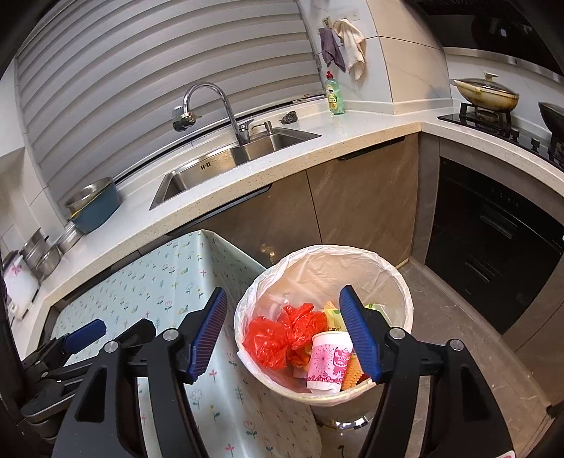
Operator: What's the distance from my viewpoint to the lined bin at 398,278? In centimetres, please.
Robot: roughly 27.3 centimetres
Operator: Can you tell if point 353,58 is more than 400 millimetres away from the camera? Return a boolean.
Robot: true
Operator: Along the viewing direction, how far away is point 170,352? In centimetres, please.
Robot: roughly 6.6 centimetres
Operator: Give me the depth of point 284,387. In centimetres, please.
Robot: roughly 22.0 centimetres
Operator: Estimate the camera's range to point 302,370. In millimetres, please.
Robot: roughly 302 millimetres
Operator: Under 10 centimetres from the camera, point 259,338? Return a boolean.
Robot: false
